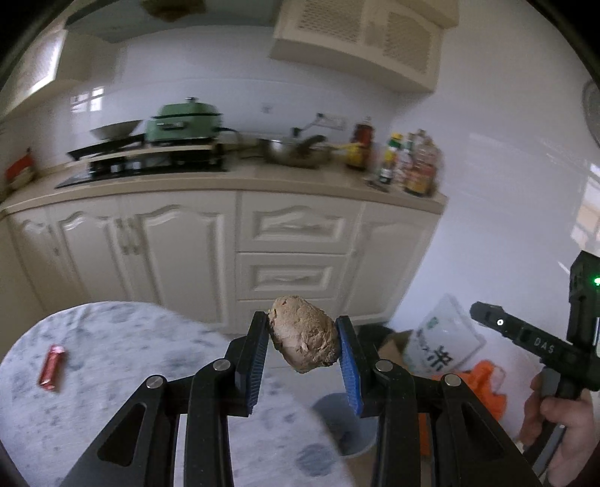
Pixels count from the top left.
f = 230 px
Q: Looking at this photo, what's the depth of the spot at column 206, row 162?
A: 80.5 centimetres
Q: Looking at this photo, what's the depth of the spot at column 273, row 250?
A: 78.9 centimetres
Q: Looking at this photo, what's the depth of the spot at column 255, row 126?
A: 101.5 centimetres
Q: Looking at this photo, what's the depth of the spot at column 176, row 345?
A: 25.4 centimetres
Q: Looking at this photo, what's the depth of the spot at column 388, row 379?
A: 6.4 centimetres
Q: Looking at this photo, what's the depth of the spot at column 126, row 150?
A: 61.3 centimetres
